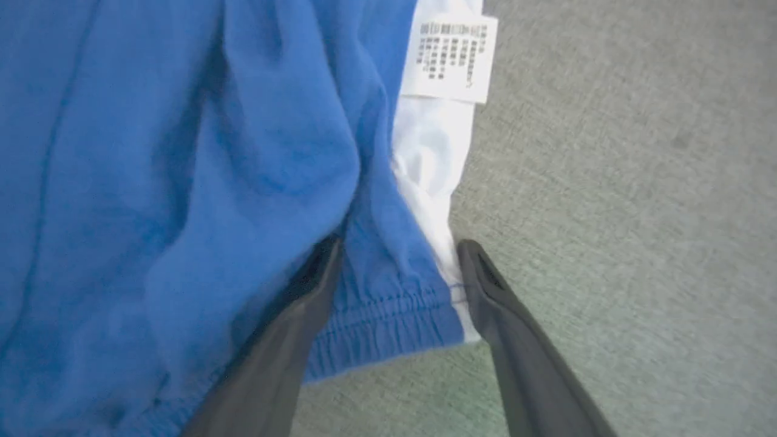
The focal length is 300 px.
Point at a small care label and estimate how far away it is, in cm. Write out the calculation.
Pixel: (452, 58)
Edges: (408, 50), (492, 59)
Span in the image = √((492 - 408)² + (59 - 50)²) = 84 px
Physical span ≈ 3.0 cm
Distance from the camera = focal length × physical span / span in the image = 300 × 3.0 / 84 = 10.7 cm
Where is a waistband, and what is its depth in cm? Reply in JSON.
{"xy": [389, 321], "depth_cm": 9.7}
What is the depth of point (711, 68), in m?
0.11
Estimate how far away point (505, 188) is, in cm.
10.2
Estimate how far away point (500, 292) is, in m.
0.08
